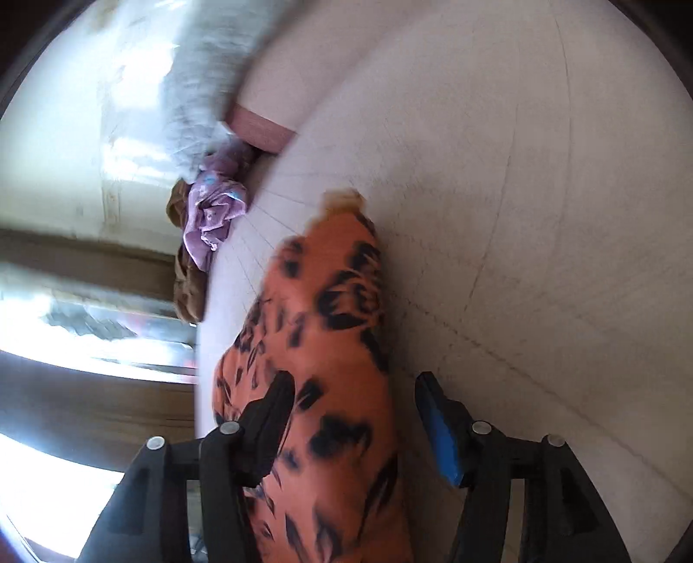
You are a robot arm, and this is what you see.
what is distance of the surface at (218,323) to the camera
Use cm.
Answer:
~45 cm
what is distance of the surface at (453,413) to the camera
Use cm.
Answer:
~8 cm
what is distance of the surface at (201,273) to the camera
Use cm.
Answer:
~63 cm
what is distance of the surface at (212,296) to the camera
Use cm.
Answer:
~54 cm
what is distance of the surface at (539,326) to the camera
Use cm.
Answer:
~9 cm
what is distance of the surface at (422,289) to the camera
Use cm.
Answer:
~14 cm
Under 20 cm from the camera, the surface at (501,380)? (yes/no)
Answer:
yes
